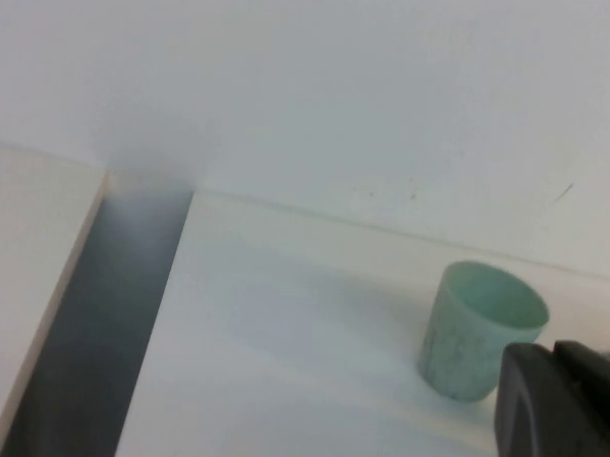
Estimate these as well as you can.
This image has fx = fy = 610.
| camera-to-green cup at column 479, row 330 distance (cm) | 42.0 |
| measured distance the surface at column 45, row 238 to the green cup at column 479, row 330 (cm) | 35.6 |
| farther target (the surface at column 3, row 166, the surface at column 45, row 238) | surface at column 3, row 166 |
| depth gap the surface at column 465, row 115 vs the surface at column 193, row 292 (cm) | 9.3 |
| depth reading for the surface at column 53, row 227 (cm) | 53.7 |
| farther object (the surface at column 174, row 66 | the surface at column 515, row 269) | surface at column 515, row 269 |
